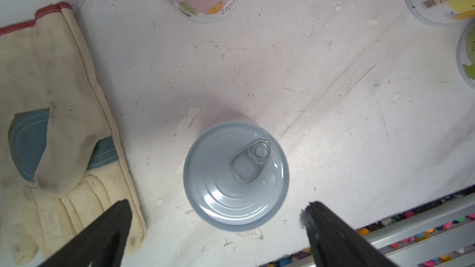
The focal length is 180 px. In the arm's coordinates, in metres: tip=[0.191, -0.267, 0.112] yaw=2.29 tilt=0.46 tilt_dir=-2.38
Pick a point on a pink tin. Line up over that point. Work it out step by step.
Pink tin: at (236, 173)
Going straight down, the gripper lands at: (221, 183)
Error right in the image ≈ 0.010 m
Error up in the image ≈ 0.006 m
Image right, in the arm's axes = (cos(yaw), sin(yaw)) = (cos(2.29), sin(2.29)) = (-0.659, 0.752)
Image up, in the arm's axes = (-sin(yaw), cos(yaw)) = (-0.752, -0.659)
Move = error right * image right + error up * image up = 0.010 * (-0.659, 0.752) + 0.006 * (-0.752, -0.659) = (-0.011, 0.004) m
Target = tip + move = (0.191, -0.267) + (-0.011, 0.004) = (0.180, -0.263) m
Distance to move = sqrt((-0.011)^2 + 0.004^2) = 0.012 m
Lined up before moving (within 0.02 m)? 0.012 < 0.02, so yes
